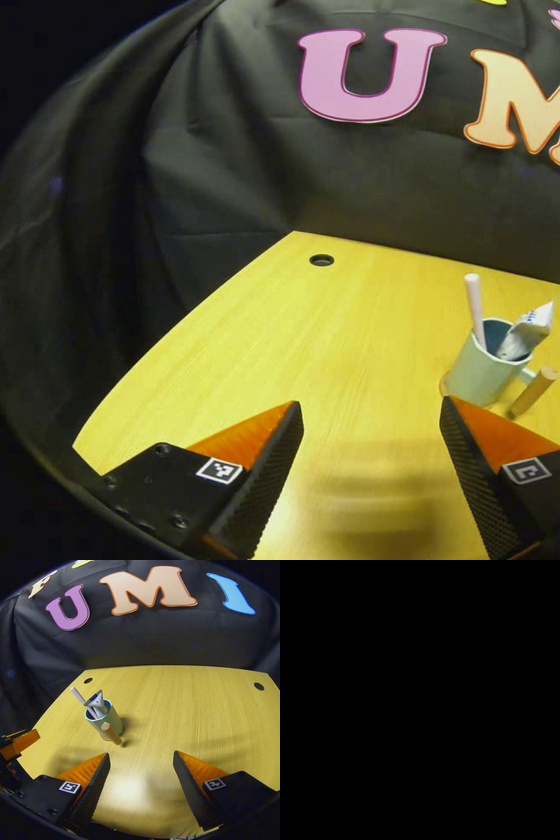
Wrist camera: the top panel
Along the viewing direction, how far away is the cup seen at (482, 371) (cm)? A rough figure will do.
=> ~19 cm
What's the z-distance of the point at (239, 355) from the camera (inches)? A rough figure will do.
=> ~15 in
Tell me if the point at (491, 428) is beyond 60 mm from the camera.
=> yep
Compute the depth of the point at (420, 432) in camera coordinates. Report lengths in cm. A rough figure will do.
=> ~22 cm
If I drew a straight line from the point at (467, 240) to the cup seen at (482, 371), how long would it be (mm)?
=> ~455 mm
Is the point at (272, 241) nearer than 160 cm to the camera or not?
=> yep
